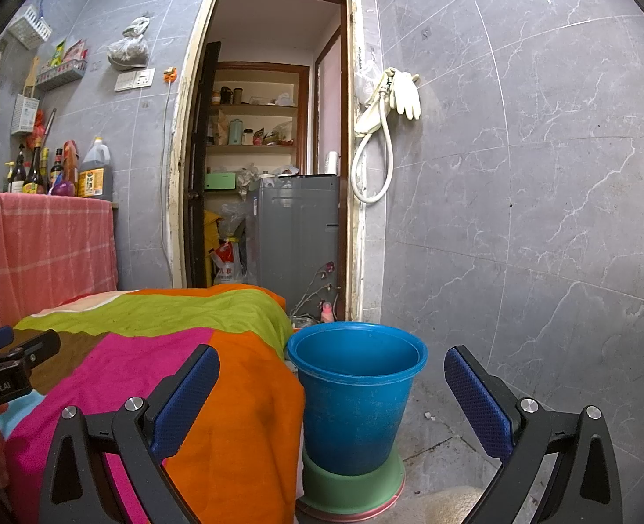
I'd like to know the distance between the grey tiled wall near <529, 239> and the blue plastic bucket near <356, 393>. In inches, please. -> about 19.6 in
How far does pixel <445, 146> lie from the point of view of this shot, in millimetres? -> about 715 mm
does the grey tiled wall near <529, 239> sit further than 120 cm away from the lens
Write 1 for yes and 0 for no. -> 0
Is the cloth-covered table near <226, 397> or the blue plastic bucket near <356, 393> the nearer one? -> the cloth-covered table
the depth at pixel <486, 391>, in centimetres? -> about 7.2 cm
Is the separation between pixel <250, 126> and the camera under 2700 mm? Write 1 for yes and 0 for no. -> 1
